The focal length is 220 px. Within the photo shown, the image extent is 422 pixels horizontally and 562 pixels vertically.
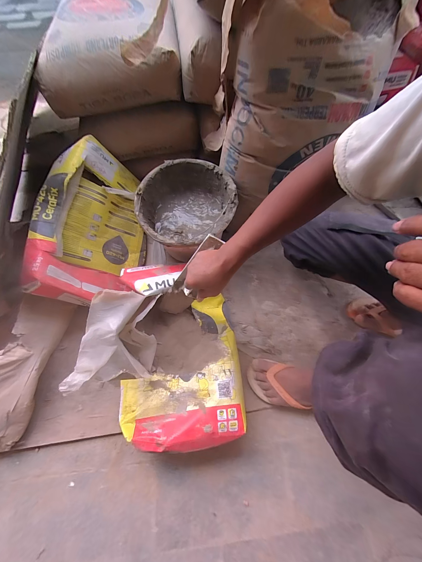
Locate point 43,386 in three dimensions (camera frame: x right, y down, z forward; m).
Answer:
(-0.426, 0.268, 0.559)

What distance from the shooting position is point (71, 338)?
615 mm

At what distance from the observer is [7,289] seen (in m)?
0.64

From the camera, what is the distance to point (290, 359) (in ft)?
1.96

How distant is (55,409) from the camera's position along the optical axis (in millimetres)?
542

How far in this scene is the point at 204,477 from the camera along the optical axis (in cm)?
50.1

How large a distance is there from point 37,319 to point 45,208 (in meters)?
0.27

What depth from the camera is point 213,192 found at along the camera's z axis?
2.267 ft

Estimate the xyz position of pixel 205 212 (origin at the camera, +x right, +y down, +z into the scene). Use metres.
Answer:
(-0.017, -0.212, 0.676)

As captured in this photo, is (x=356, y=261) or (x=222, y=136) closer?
(x=356, y=261)

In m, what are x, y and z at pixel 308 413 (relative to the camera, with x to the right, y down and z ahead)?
(0.242, 0.328, 0.544)

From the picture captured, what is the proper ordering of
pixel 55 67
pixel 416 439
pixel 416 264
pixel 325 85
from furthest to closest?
pixel 55 67 → pixel 325 85 → pixel 416 264 → pixel 416 439

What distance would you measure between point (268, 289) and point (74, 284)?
1.744 ft

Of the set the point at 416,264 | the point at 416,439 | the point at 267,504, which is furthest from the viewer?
the point at 267,504

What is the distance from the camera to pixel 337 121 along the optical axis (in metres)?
0.48

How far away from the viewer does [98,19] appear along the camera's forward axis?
56.0cm

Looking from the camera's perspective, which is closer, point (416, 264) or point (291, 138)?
point (416, 264)

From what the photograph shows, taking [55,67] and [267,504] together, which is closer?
[267,504]

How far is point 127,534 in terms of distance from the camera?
457mm

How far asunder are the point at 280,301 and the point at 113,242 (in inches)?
21.11

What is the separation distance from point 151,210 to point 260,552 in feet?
2.73

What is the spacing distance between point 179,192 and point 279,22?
42.2 cm

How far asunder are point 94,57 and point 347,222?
726mm
